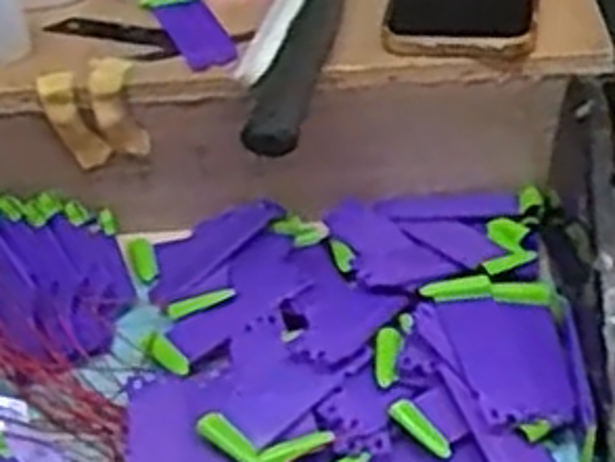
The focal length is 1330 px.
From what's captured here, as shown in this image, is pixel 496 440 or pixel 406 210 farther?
pixel 406 210

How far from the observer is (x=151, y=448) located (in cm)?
56.2

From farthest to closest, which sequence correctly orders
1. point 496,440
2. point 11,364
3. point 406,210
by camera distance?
point 406,210, point 11,364, point 496,440

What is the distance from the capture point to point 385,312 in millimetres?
598

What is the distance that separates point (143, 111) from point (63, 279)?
91 mm

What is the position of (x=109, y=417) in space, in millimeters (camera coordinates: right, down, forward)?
(-85, 80, 577)

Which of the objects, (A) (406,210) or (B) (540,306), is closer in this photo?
(B) (540,306)

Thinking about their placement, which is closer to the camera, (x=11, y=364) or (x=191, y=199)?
(x=11, y=364)

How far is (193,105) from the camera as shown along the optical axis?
25.33 inches

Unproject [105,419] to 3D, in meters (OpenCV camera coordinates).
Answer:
(-0.087, 0.081, 0.575)

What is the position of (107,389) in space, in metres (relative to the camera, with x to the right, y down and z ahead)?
(-0.088, 0.070, 0.590)

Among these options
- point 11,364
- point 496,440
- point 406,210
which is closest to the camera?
point 496,440

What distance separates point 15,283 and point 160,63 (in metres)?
0.126

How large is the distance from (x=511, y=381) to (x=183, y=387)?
0.142m

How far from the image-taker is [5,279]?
619 millimetres

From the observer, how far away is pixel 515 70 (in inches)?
25.04

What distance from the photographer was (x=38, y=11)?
70.1cm

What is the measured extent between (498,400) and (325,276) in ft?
0.384

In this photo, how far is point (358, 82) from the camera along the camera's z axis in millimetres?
639

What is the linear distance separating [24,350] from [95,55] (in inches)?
6.12

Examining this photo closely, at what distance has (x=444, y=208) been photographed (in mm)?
663

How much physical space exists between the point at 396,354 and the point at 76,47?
0.772 ft

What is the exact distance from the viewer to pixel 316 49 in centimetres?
64.3
